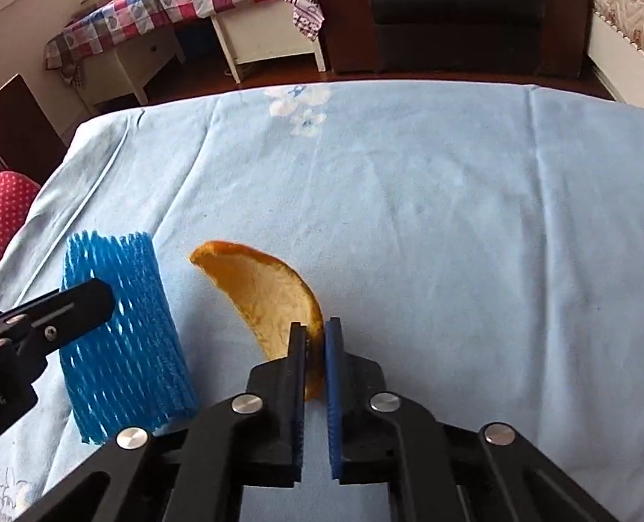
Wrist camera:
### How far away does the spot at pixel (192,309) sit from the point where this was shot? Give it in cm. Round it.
17

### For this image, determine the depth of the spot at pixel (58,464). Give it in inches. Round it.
5

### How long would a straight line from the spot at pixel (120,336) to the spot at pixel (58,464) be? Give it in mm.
85

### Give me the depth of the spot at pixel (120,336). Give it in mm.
131

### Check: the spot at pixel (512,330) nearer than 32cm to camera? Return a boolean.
True

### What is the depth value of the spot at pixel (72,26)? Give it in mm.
1137

